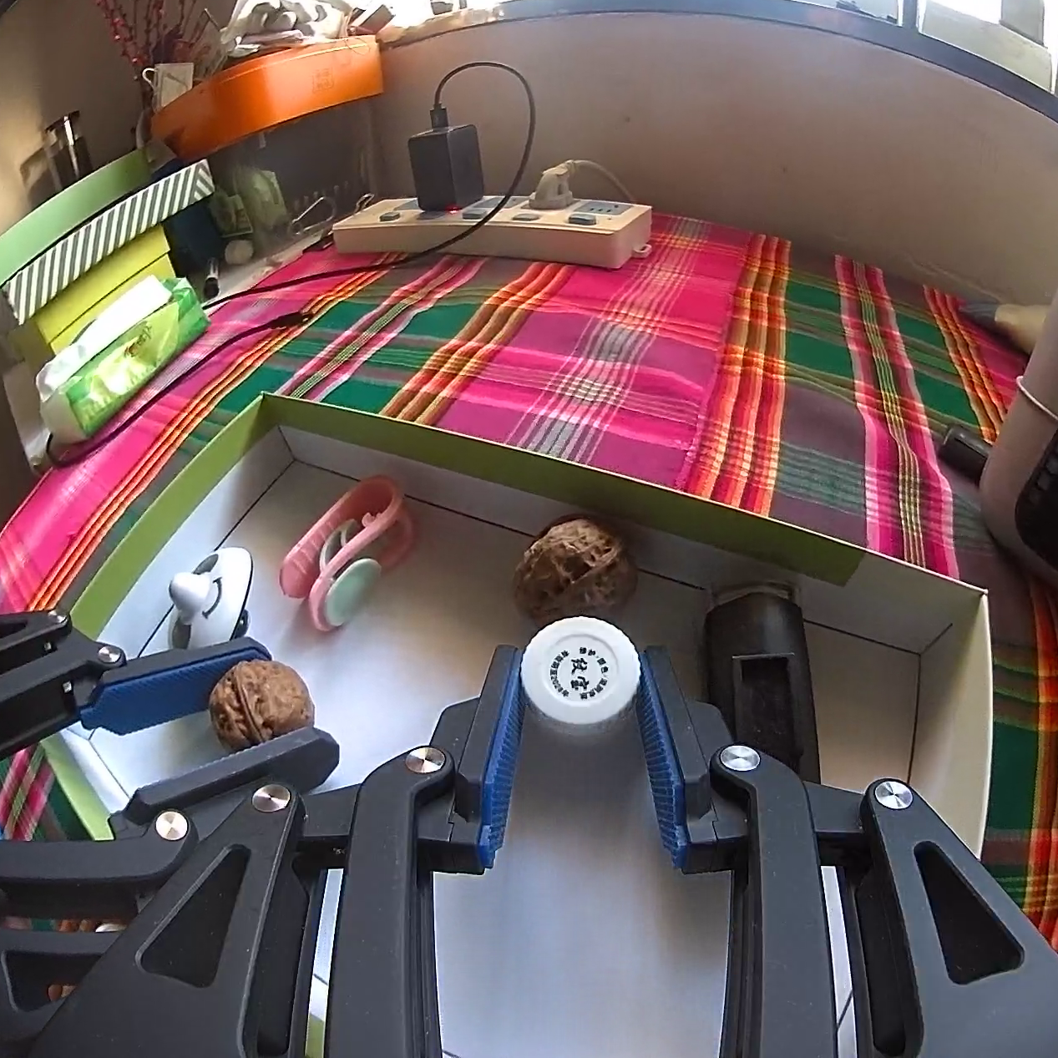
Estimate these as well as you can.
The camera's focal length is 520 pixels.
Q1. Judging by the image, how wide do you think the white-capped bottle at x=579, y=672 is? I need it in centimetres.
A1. A grasp on the white-capped bottle at x=579, y=672 requires a jaw opening of about 2.6 cm.

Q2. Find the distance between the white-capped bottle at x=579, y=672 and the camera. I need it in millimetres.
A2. From the lens, the white-capped bottle at x=579, y=672 is about 110 mm away.

